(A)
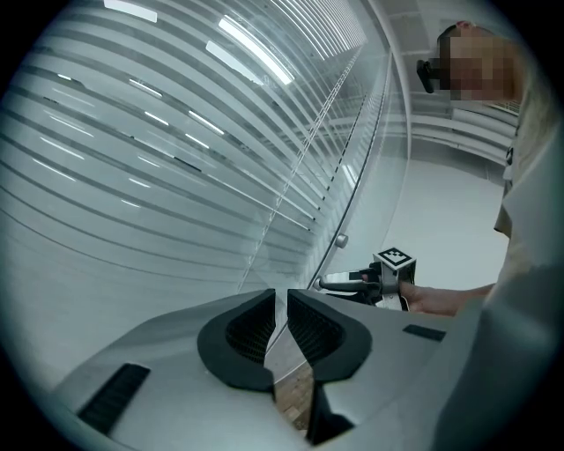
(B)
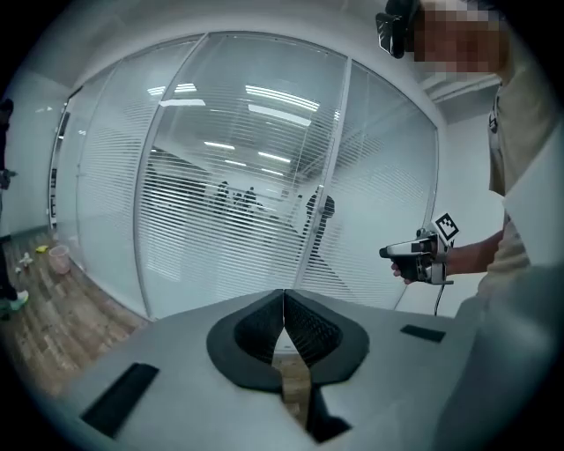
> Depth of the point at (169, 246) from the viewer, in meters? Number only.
0.651
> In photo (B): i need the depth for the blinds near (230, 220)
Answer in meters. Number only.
0.666
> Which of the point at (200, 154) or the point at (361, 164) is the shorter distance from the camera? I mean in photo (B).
point at (200, 154)
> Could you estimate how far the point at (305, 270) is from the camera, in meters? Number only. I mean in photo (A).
0.291
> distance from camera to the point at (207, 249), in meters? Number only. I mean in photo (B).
0.678
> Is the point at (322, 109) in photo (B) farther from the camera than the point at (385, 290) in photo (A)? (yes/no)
yes
